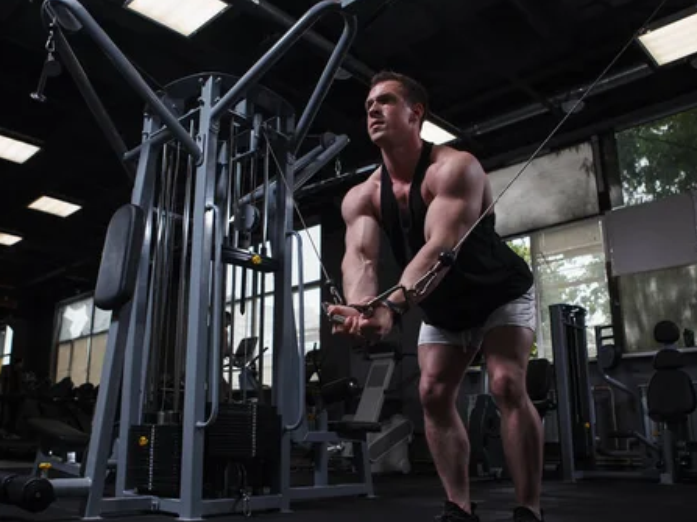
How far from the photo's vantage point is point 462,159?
158cm

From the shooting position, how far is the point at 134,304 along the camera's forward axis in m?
2.68

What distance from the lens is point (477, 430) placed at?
5095 mm

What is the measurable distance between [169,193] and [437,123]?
384 cm

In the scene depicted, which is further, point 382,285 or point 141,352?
point 382,285

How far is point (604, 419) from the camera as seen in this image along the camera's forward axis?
578cm

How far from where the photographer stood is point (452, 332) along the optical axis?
1780mm

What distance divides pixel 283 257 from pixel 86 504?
133 cm

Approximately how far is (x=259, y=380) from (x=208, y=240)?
2.62ft

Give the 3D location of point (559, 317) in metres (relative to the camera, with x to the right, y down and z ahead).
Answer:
(1.70, 0.46, 5.23)

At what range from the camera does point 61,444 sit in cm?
332

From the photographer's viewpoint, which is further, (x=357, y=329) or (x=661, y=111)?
(x=661, y=111)

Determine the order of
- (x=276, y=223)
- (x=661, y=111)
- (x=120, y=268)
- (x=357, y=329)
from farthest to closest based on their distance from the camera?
(x=661, y=111) → (x=276, y=223) → (x=120, y=268) → (x=357, y=329)

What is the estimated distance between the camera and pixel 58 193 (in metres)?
8.20

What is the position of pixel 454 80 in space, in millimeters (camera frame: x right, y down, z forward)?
(995, -1703, 6112)

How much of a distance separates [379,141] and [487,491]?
9.92ft

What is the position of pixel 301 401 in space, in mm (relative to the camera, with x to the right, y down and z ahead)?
(-213, 636, 2862)

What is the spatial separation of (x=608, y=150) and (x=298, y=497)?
5102mm

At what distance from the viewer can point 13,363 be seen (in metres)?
9.24

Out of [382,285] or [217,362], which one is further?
[382,285]

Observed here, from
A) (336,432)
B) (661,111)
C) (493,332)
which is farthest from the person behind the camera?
(661,111)

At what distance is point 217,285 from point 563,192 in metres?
4.98

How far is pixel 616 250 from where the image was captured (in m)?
6.21
